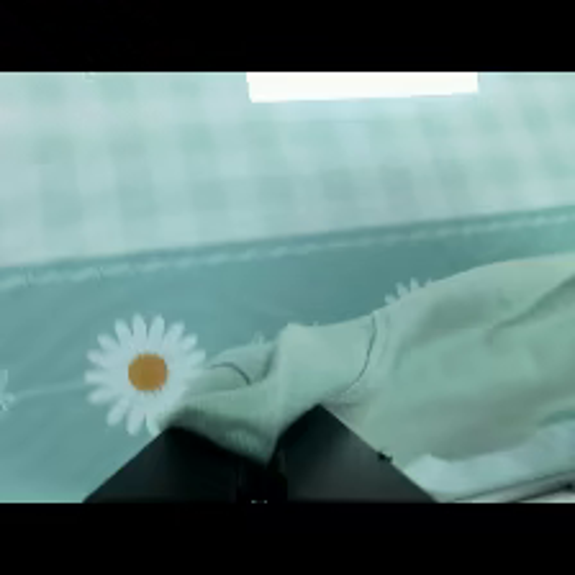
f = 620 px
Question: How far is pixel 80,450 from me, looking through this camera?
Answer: The camera is 56.7 cm from pixel 80,450.

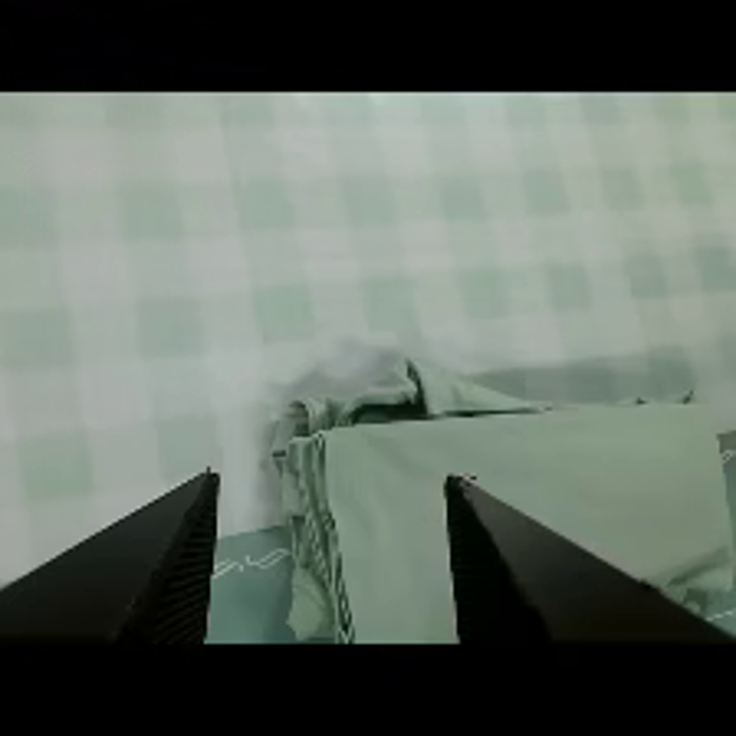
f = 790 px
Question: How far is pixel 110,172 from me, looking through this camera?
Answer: The camera is 50.6 cm from pixel 110,172.

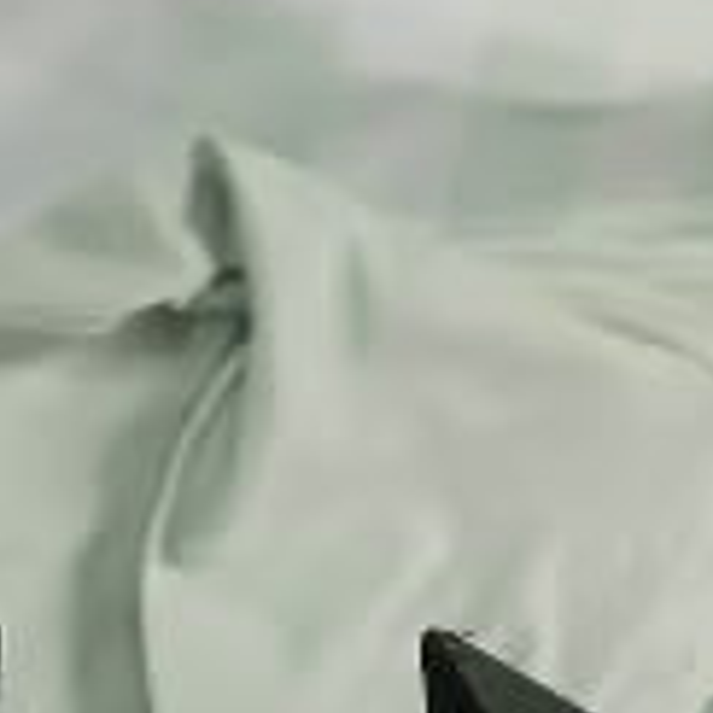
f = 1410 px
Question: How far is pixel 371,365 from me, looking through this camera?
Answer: The camera is 30.7 cm from pixel 371,365.

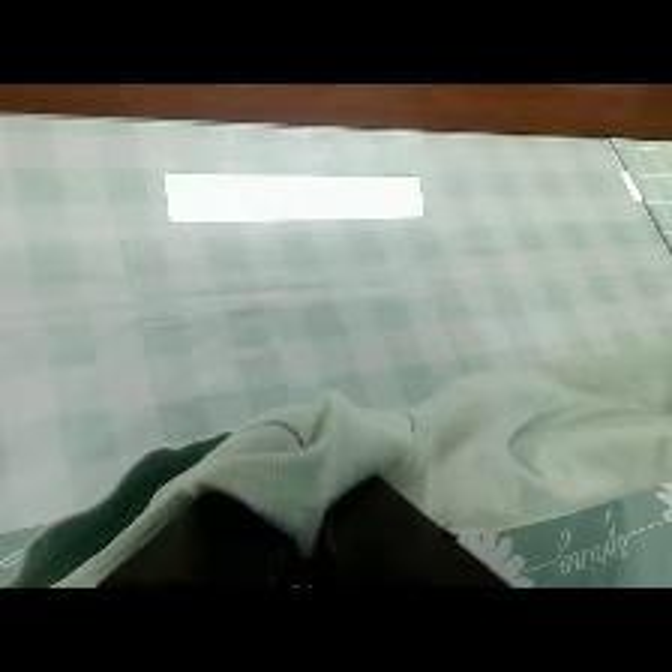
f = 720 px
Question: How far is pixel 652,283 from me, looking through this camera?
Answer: The camera is 90.9 cm from pixel 652,283.

